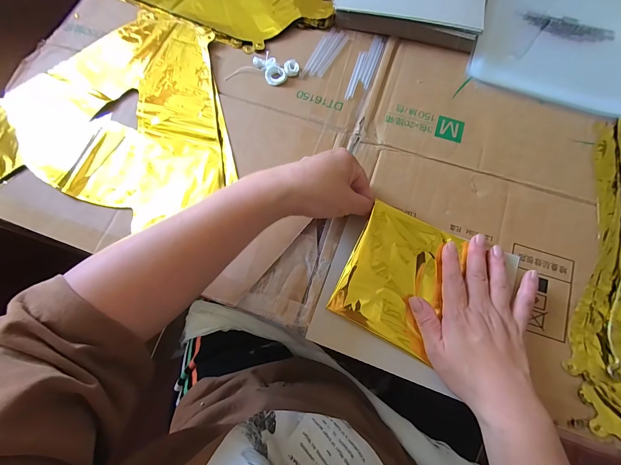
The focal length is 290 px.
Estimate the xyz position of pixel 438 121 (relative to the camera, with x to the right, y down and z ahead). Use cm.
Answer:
(16.6, -14.4, 37.4)

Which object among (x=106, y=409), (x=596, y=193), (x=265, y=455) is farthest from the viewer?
(x=596, y=193)

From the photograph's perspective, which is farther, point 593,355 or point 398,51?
point 398,51

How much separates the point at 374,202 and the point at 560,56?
1.184ft

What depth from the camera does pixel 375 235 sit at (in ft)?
1.02

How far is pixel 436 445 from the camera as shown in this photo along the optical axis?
0.43m

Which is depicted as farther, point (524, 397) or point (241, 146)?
point (241, 146)

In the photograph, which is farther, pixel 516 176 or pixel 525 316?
pixel 516 176

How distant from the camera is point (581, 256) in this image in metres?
0.32

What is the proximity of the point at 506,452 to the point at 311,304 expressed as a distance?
0.20 meters

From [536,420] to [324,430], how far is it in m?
0.20

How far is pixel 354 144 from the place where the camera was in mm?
368

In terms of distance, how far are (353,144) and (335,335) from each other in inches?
9.11

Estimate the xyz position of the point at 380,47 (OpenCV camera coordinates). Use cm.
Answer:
(10.0, -26.5, 41.4)

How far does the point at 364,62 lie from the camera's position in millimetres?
406

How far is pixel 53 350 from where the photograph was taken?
0.578ft

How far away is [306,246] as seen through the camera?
0.34m

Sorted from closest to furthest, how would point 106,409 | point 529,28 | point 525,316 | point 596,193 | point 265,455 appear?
point 106,409
point 265,455
point 525,316
point 596,193
point 529,28

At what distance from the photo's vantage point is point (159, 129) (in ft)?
1.24

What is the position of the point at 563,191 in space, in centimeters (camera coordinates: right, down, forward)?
(30.0, -4.8, 34.3)

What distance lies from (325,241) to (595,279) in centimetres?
29.6

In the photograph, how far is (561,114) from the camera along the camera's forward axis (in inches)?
14.72

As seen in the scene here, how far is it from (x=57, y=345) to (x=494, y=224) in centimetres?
40.8
